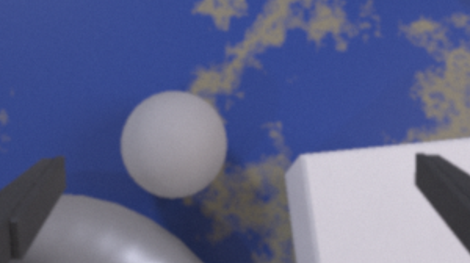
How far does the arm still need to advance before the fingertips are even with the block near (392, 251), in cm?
4.2
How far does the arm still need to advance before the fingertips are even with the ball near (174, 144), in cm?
7.9
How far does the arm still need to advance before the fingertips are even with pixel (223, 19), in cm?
14.7
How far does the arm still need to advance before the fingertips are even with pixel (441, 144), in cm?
5.8
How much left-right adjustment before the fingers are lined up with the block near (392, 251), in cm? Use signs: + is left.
-5.1
